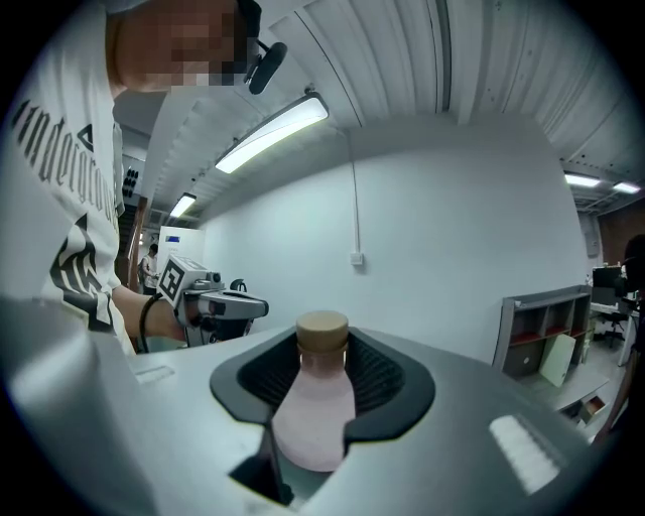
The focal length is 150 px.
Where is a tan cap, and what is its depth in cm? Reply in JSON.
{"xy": [323, 333], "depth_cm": 8.2}
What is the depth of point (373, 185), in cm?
112.4
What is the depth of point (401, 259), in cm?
98.3
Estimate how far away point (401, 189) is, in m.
1.017
